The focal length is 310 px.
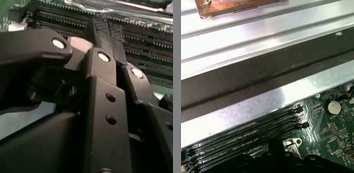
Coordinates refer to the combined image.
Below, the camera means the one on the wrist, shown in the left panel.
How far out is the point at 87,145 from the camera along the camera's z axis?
7.1cm

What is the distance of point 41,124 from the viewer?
81 millimetres

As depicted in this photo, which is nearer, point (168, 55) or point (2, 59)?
point (2, 59)

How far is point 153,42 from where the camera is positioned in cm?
18.0

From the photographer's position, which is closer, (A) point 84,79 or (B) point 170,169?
(B) point 170,169

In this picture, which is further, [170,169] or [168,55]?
[168,55]

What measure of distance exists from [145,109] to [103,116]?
0.023 m

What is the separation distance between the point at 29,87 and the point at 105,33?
0.052 metres

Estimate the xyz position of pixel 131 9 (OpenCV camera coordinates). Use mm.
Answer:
(25, -43, 166)

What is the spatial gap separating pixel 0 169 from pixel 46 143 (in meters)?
0.014

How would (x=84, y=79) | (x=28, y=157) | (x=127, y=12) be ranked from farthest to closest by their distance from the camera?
(x=127, y=12), (x=84, y=79), (x=28, y=157)

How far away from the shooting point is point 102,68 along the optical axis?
10.9cm

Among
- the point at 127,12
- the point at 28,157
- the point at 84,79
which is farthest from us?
the point at 127,12

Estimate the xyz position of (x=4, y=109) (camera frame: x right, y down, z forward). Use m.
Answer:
(-0.027, 0.007, 0.101)

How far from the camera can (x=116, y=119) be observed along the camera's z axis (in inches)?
3.33

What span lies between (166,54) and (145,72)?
0.018 metres

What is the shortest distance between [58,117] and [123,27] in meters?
0.104

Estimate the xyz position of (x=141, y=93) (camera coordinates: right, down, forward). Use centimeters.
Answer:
(2.0, 0.2, 11.3)

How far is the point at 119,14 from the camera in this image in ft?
0.561

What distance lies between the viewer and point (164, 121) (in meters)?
0.095

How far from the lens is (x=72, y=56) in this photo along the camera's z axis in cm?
11.8

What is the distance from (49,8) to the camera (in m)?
0.175

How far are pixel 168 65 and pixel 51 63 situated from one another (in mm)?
104
